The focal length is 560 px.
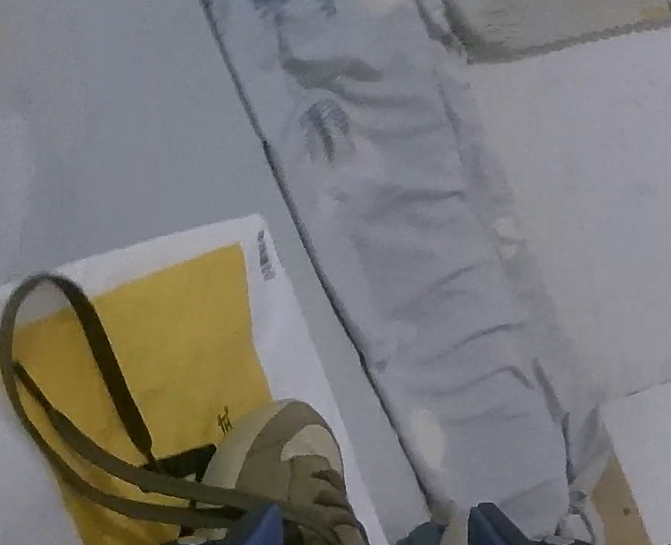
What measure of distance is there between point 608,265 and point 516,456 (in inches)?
28.34

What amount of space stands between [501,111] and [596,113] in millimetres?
238

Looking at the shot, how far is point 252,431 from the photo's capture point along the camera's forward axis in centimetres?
27.0

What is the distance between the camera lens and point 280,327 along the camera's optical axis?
0.363 m

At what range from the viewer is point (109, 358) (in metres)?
0.196

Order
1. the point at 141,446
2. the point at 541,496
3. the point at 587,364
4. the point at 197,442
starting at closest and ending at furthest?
the point at 141,446, the point at 197,442, the point at 541,496, the point at 587,364

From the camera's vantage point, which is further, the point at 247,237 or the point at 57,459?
the point at 247,237

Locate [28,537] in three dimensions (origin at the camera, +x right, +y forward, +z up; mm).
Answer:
(-91, 129, -71)

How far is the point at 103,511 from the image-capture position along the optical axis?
168 millimetres

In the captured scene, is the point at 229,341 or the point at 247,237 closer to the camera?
the point at 229,341

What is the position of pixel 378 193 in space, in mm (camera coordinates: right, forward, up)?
(58, 755, 108)

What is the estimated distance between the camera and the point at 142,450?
20.8 centimetres

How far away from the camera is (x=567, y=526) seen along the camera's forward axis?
901mm

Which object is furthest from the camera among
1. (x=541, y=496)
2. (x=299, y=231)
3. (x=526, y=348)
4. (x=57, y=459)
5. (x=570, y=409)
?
(x=570, y=409)

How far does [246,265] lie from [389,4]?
0.606 meters

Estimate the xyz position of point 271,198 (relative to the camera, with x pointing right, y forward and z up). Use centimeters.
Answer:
(-5.7, 49.8, 6.8)

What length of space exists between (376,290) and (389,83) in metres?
0.300

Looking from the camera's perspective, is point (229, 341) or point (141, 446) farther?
point (229, 341)

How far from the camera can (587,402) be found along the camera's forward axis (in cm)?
123.3

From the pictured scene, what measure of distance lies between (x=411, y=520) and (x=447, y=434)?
0.237 m

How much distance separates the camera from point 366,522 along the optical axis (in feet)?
1.284

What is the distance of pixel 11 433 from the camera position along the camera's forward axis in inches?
5.39

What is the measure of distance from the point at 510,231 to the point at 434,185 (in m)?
0.390
